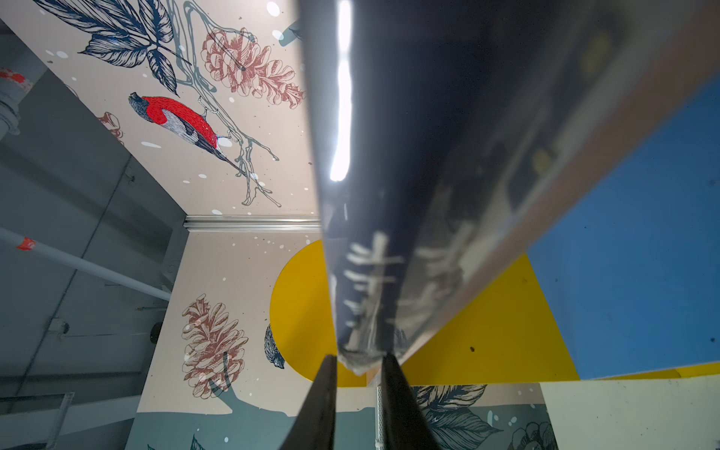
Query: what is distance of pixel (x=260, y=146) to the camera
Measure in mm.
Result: 566 mm
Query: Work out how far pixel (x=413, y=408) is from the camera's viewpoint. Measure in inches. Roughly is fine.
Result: 3 in
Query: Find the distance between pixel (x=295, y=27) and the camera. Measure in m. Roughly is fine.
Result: 0.38 m
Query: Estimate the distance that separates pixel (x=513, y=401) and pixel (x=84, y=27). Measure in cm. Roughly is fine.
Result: 107 cm
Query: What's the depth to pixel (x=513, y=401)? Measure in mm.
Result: 619 mm
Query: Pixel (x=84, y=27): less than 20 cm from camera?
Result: Nope
